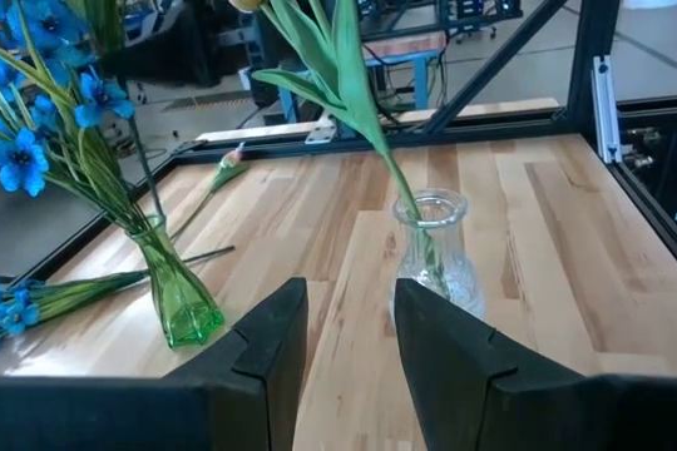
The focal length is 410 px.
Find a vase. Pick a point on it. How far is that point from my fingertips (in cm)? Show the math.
Where the fingertips would meet: pixel (356, 301), depth ≈ 11.0 cm
Vase: pixel (436, 264), depth ≈ 29.0 cm
Forward = object depth - fingertip depth = 29.0 - 11.0 = 18.0 cm
Right of the fingertips ≈ 7.4 cm
Down from the fingertips ≈ 0.6 cm
Distance = √(forward² + right² + down²) = √(18.0² + 7.4² + 0.6²) = 19.5 cm
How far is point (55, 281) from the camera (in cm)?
55.9
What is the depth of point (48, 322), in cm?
48.1
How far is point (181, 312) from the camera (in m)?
0.39
